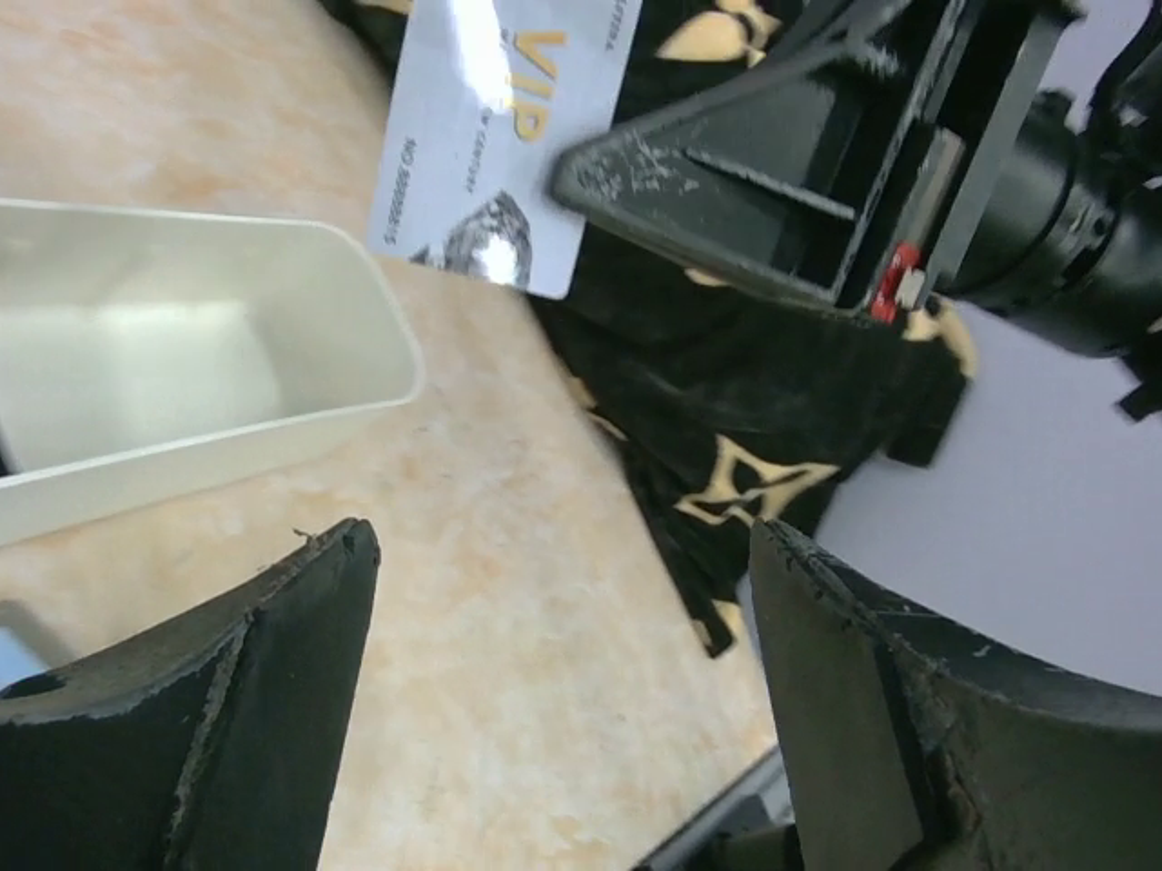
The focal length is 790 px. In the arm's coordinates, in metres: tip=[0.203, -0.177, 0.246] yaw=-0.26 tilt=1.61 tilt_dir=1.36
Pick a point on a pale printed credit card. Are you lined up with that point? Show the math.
Pale printed credit card: pixel (507, 80)
Going straight down, the gripper lands at: (25, 807)
Offset right in the picture ≈ -0.043 m, after correcting for the viewing angle (in raw pixels, the point is right of the landing spot)
Offset up in the picture ≈ 0.100 m
Picture right, in the arm's axes = (cos(yaw), sin(yaw)) = (cos(-0.26), sin(-0.26)) = (0.966, -0.257)
Picture up, in the arm's axes = (-sin(yaw), cos(yaw)) = (0.257, 0.966)
Move = offset right × picture right + offset up × picture up = -0.043 × (0.966, -0.257) + 0.100 × (0.257, 0.966) = (-0.016, 0.108) m
Goal = tip + move = (0.203, -0.177) + (-0.016, 0.108) = (0.187, -0.069) m
Distance to move = √((-0.016)² + 0.108²) = 0.109 m
Lined up (within 0.02 m)? 0.109 ≥ 0.02, so no
